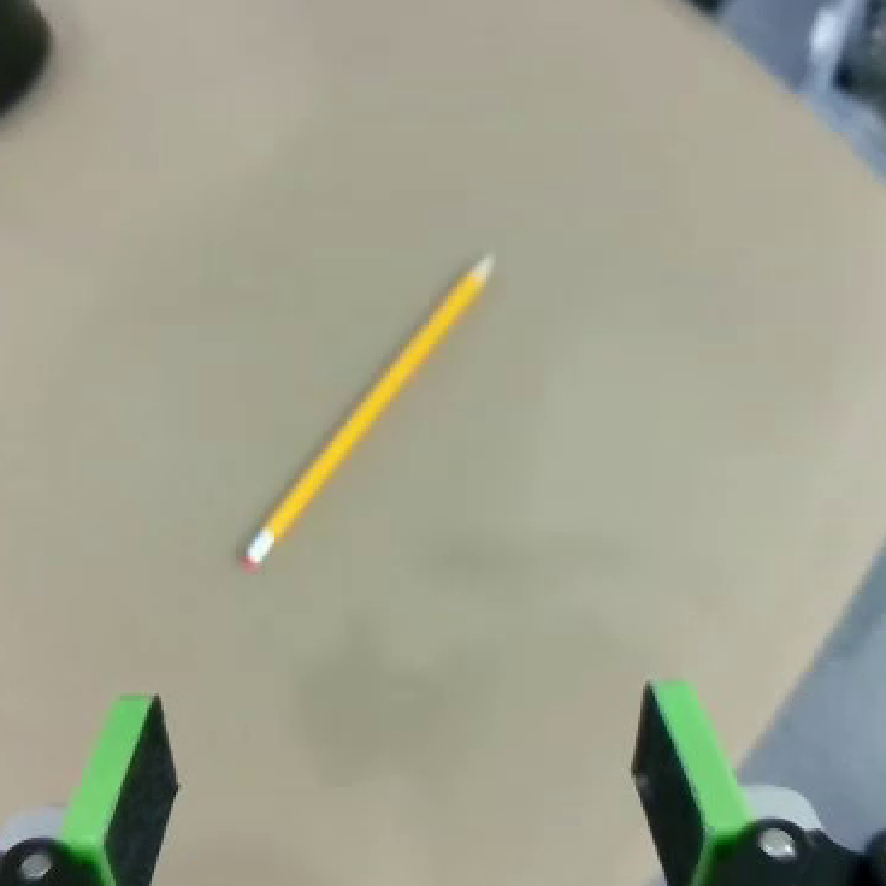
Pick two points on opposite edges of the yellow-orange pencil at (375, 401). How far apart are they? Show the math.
Real span ≈ 15.5 cm
Edges: (245, 562), (492, 258)
Span in the image = √((492 − 245)² + (562 − 258)²) = 392 px
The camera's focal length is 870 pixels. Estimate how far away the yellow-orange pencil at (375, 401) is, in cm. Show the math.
Depth = focal length × real span ÷ span in the image = 870 × 15.5 ÷ 392 = 34.4 cm
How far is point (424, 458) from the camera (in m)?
0.349
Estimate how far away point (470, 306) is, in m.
0.344
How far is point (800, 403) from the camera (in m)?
0.381
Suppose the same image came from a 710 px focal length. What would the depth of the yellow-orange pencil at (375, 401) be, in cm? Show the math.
Depth = focal length × real span ÷ span in the image = 710 × 15.5 ÷ 392 = 28.1 cm
